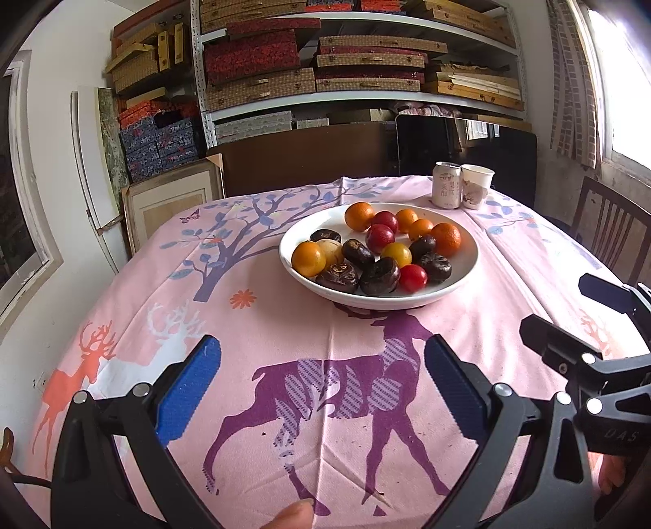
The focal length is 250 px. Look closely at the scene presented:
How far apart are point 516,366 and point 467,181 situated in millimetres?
391

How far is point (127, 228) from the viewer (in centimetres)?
108.6

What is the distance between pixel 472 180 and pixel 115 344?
0.646m

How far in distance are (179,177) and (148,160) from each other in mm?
341

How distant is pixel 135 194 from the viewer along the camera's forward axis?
3.465ft

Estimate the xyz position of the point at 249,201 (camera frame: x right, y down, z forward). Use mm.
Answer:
(-177, -164, 581)

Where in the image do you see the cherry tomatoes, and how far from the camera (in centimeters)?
(413, 278), 24.4 centimeters

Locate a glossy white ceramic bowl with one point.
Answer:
(455, 280)

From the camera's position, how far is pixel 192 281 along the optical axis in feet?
1.071

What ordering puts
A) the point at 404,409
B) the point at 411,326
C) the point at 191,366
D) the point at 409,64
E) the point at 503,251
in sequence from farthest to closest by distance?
the point at 409,64 > the point at 503,251 > the point at 411,326 > the point at 404,409 > the point at 191,366

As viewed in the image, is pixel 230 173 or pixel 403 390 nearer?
pixel 403 390

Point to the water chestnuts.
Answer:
(379, 276)

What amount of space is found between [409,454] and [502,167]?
148.9 centimetres

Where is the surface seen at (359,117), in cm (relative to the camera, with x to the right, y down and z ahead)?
(19.4, -77.3, 110.7)

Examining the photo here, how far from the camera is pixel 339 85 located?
96.1 cm

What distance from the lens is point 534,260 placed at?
27.5cm

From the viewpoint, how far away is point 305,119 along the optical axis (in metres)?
1.139

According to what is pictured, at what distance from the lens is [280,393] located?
0.183 metres

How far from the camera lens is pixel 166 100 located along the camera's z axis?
1.099m

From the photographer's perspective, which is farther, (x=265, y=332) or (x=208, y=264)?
(x=208, y=264)
